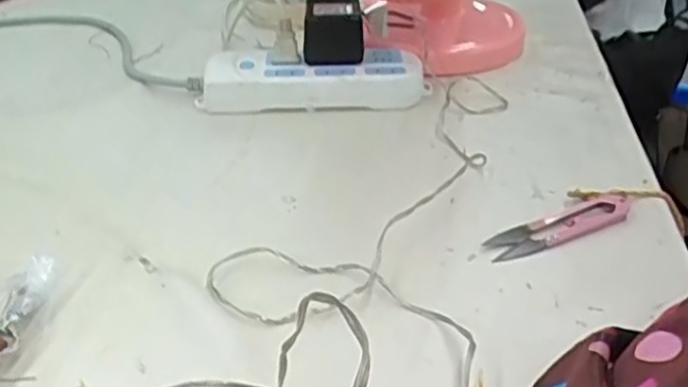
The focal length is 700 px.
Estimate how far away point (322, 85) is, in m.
0.60
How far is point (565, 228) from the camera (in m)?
0.43
